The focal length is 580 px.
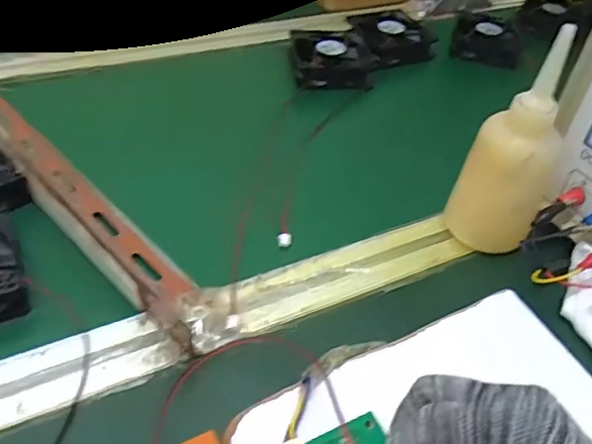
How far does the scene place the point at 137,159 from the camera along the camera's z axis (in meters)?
0.61

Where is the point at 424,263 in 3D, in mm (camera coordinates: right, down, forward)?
(94, 31, 415)

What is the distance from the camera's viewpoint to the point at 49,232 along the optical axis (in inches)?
17.16

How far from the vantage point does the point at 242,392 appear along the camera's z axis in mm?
336

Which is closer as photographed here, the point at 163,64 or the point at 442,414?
the point at 442,414

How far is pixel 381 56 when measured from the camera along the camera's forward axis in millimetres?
620

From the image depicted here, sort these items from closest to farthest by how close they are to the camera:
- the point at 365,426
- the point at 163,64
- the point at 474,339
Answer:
1. the point at 365,426
2. the point at 474,339
3. the point at 163,64

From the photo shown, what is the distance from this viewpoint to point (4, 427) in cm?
30.6

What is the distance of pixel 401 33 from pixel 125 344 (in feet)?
1.51

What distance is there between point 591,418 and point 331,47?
424 millimetres

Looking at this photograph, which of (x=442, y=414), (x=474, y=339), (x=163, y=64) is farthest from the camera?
(x=163, y=64)

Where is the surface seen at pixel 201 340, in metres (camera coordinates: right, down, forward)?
(-0.056, 0.071, 0.346)

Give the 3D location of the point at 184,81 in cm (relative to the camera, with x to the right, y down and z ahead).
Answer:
(-11.7, -14.7, 61.0)

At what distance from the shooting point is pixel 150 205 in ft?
2.05

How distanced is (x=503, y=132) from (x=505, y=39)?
33.8cm

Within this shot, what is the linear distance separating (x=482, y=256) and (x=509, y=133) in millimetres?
97

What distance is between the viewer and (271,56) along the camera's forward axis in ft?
2.03

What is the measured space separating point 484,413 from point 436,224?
230mm

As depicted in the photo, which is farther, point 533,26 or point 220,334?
point 533,26

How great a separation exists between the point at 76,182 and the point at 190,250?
0.701 feet

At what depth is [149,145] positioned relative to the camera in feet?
2.02

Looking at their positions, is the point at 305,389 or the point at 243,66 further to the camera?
the point at 243,66

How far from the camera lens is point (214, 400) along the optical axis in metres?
0.33
